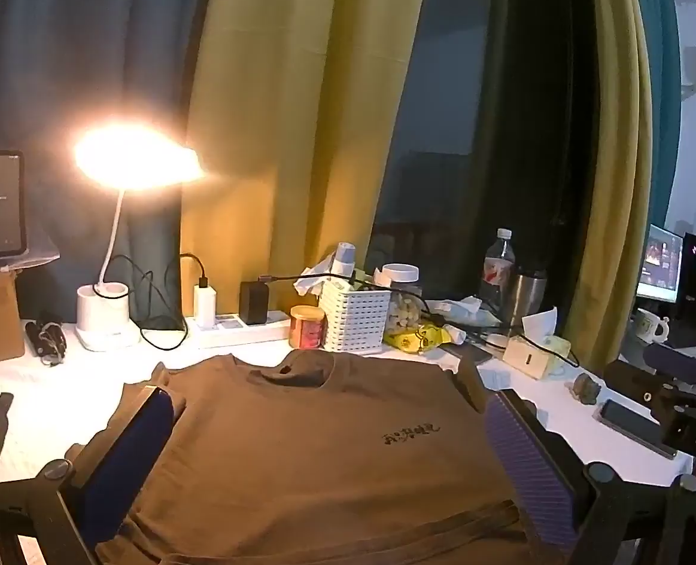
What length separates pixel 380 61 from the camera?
513mm

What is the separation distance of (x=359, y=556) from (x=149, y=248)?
20.43 inches

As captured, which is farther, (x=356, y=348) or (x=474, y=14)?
(x=474, y=14)

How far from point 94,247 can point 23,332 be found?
193mm

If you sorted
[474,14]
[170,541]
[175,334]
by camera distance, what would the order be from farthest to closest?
[474,14], [175,334], [170,541]

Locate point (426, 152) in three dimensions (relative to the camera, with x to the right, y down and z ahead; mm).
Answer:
(235, -387, 1031)

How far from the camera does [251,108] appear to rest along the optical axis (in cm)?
48.8

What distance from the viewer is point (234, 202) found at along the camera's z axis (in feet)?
1.799

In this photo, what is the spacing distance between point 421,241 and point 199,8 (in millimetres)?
852

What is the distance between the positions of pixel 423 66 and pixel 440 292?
2.245 ft

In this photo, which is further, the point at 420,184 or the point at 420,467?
the point at 420,184

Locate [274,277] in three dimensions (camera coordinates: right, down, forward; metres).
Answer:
(-0.123, -0.008, 0.612)

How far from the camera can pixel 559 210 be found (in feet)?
3.409

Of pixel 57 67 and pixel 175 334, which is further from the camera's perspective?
pixel 175 334

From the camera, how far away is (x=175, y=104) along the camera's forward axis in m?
0.455

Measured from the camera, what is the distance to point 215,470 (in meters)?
0.307

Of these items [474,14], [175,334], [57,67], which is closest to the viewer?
[57,67]

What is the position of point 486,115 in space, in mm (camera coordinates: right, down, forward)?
(476, -568, 1098)

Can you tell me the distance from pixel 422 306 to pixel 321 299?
182mm

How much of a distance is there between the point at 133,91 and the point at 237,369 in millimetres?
425

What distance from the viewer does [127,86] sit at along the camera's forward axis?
1.278 ft

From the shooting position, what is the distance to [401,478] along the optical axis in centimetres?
34.1

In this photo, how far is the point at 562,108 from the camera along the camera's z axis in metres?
0.985
